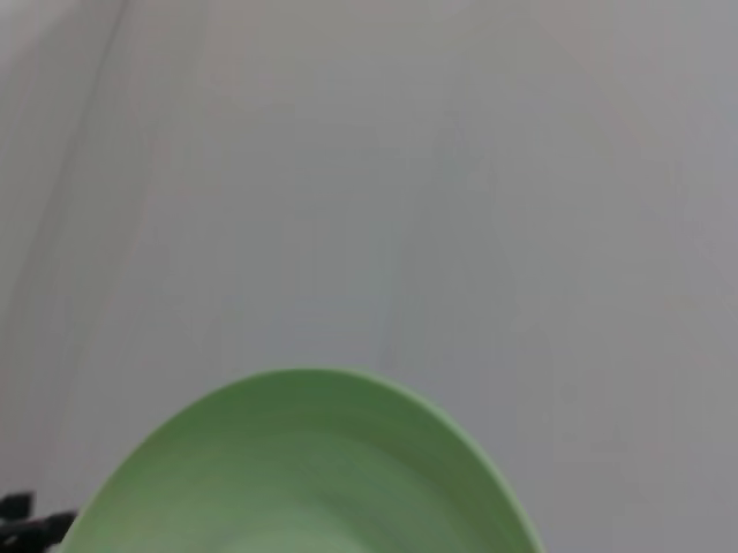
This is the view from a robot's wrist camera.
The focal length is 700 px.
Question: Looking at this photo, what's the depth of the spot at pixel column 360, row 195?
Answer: 466mm.

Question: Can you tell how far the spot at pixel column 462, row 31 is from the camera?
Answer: 454mm.

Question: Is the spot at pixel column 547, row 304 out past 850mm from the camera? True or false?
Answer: False.

